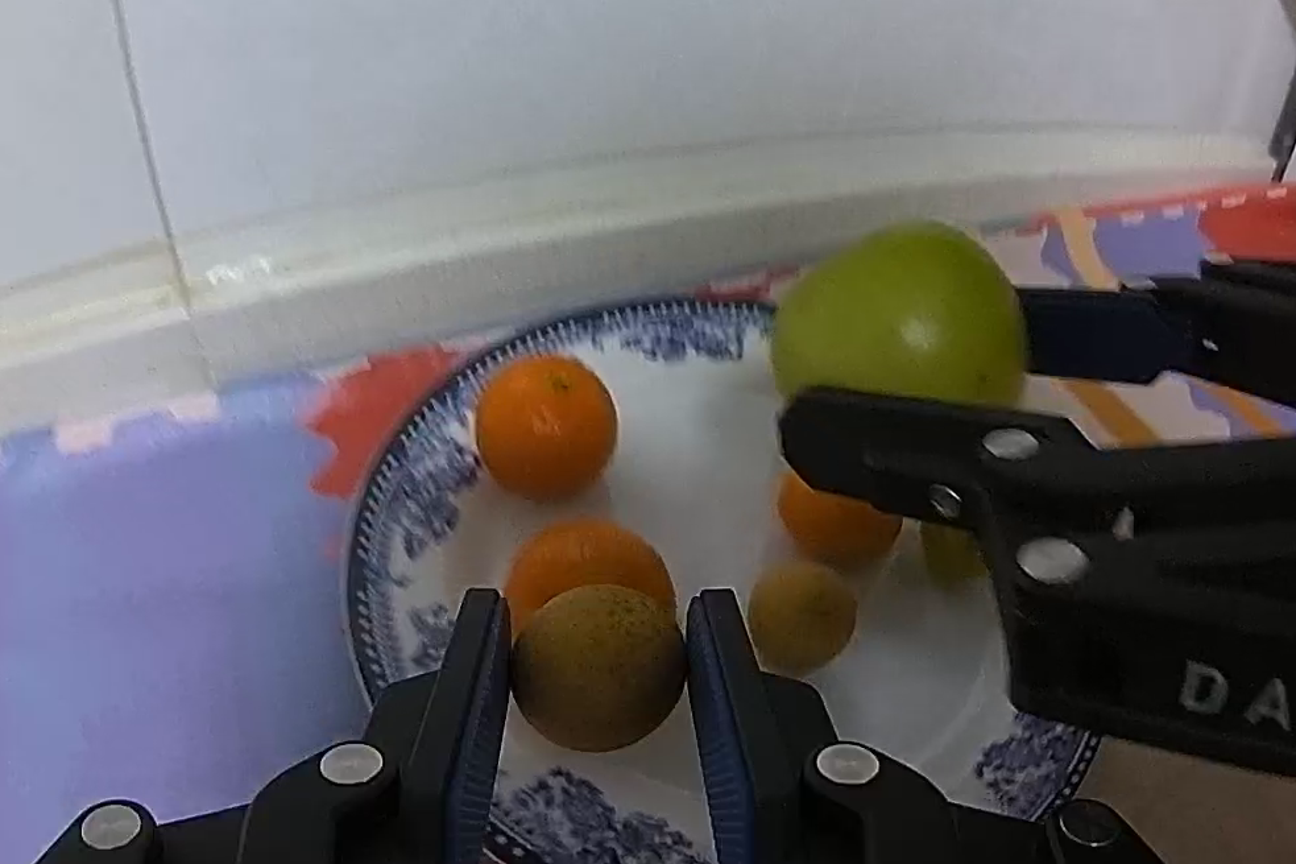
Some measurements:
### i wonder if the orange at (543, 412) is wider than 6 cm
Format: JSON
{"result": false}

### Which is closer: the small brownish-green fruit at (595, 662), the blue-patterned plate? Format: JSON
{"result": "small brownish-green fruit"}

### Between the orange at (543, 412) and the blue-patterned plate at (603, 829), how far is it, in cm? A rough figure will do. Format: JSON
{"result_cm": 11}

